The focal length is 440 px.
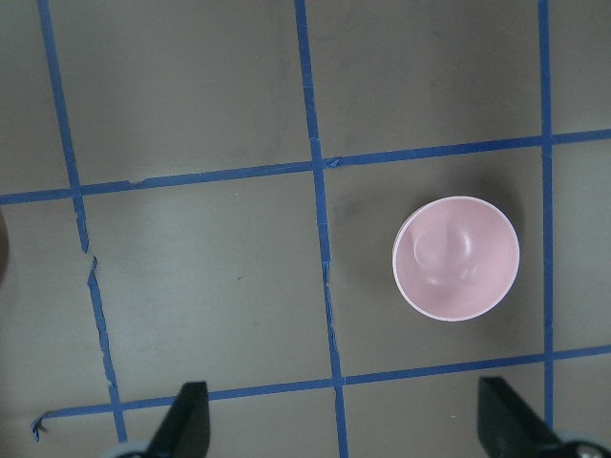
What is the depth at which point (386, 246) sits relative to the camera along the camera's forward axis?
46.6 cm

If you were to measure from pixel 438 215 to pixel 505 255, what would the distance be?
0.243 feet

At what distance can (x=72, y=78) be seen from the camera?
42.6 cm

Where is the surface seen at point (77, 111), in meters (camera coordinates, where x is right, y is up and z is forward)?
(-0.223, 0.117, 0.431)

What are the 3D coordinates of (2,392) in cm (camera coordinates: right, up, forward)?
(-33.0, -17.6, 47.7)

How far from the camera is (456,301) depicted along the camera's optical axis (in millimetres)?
446

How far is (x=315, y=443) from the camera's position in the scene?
1.637ft

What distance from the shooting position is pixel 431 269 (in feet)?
1.532

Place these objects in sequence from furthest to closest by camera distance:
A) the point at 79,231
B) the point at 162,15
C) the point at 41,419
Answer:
the point at 41,419 > the point at 79,231 > the point at 162,15

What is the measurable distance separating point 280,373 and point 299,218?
0.173 meters

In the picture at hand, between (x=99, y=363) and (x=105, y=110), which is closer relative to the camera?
(x=105, y=110)

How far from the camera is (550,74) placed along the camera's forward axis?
43.9cm

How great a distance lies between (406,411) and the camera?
49.6cm

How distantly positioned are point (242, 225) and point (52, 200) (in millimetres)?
193

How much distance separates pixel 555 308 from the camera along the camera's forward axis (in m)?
0.482

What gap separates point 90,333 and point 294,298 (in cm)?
22.0

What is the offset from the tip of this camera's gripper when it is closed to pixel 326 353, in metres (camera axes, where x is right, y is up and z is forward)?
(0.009, -0.076, 0.321)

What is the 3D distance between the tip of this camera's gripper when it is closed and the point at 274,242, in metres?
0.305

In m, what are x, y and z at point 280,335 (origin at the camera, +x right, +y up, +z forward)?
(-0.028, -0.113, 0.476)

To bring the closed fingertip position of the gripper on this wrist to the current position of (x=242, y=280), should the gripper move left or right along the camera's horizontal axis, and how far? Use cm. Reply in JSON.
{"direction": "left", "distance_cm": 7.9}

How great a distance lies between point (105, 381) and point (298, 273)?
9.47 inches

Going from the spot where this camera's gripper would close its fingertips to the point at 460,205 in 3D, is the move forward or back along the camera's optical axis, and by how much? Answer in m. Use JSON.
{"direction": "forward", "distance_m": 0.269}

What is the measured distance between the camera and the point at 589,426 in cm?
50.7

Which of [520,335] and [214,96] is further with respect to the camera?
[520,335]

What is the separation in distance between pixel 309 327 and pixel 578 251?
298mm

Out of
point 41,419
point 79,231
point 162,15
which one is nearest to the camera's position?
point 162,15

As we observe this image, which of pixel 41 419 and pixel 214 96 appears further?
pixel 41 419
